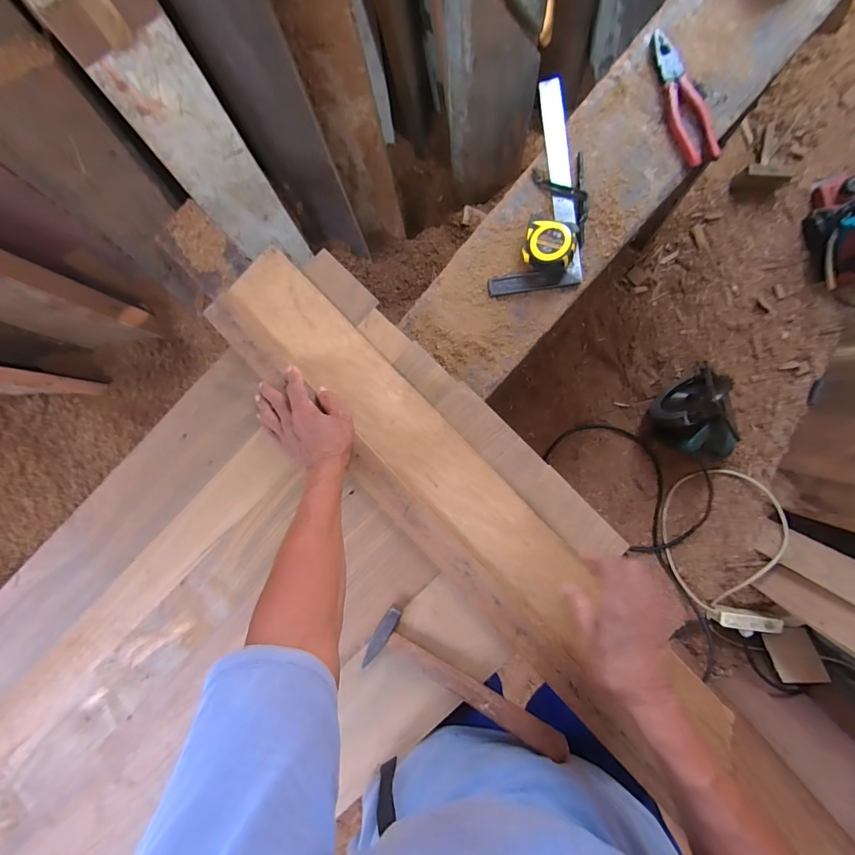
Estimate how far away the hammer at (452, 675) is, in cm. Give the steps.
Opposite edges: (365, 649), (569, 747)
Physical size across the line of sight ≈ 29.7 cm
Apparent size = sqrt((569 - 365)^2 + (747 - 649)^2) = 226 px
Focal length ≈ 400 px
Depth = focal length * physical size / apparent size = 400 * 29.7 / 226 = 52.6 cm
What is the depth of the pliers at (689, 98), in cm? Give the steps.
Opposite edges: (656, 29), (699, 167)
Physical size across the line of sight ≈ 20.0 cm
Apparent size = sqrt((699 - 656)^2 + (167 - 29)^2) = 145 px
Depth = focal length * physical size / apparent size = 400 * 20.0 / 145 = 55.2 cm
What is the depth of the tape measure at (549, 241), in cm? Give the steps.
Opposite edges: (522, 247), (577, 247)
Physical size across the line of sight ≈ 7.7 cm
Apparent size = 577 - 522 = 55 px
Depth = focal length * physical size / apparent size = 400 * 7.7 / 55 = 56.0 cm
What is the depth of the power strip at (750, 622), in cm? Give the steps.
Opposite edges: (718, 614), (783, 629)
Physical size across the line of sight ≈ 18.3 cm
Apparent size = sqrt((783 - 718)^2 + (629 - 614)^2) = 67 px
Depth = focal length * physical size / apparent size = 400 * 18.3 / 67 = 109.3 cm
